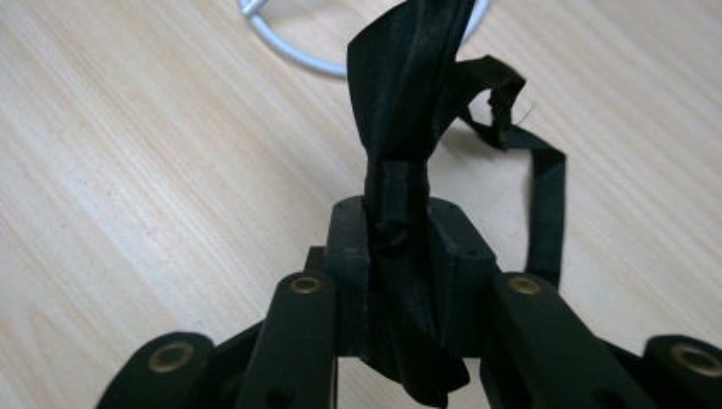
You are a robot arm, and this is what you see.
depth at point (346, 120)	7 inches
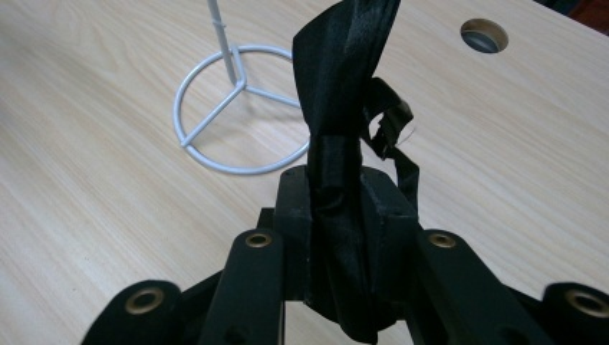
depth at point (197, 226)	10 inches
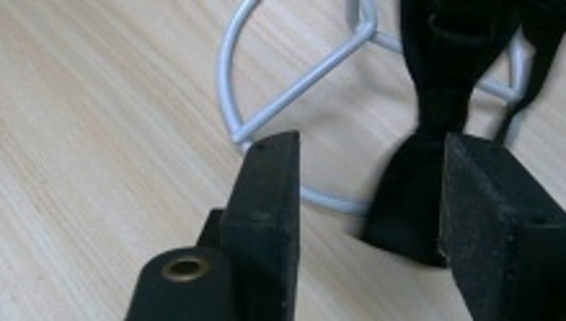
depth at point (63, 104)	10 inches
